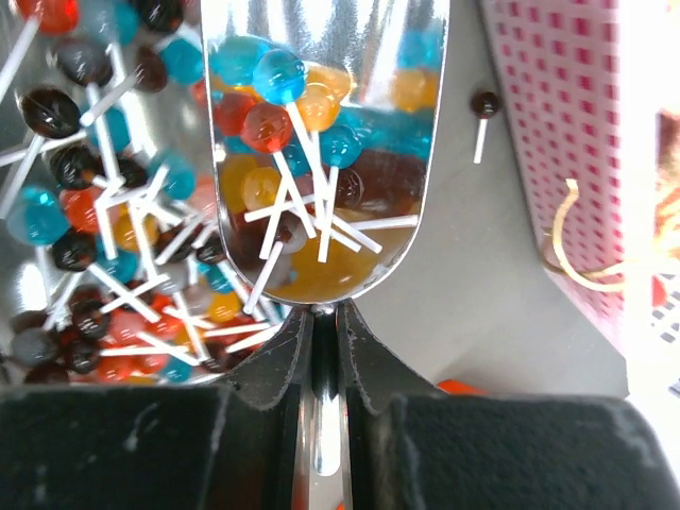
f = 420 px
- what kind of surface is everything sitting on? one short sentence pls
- Things are on a plain, smooth grey surface.
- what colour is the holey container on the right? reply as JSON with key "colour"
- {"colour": "pink"}
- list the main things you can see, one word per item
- scoop, lollipops, basket, string, gripper
